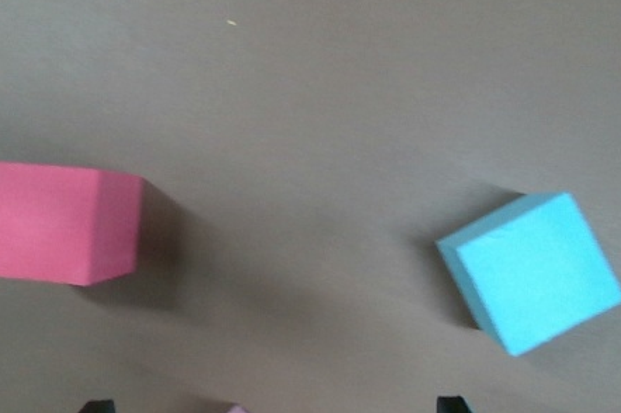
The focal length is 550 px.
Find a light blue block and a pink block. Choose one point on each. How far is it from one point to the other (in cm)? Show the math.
Light blue block: pixel (530, 269), depth ≈ 25.8 cm
Pink block: pixel (59, 225), depth ≈ 27.3 cm
Gap across the image ≈ 23.2 cm
Depth gap = 27.3 − 25.8 = 1.5 cm
Straight-line distance = √(gap across the image² + depth gap²) = √(23.2² + 1.5²) = 23.2 cm
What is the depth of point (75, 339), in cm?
33.4
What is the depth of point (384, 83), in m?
0.323
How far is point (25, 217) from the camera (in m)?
0.274
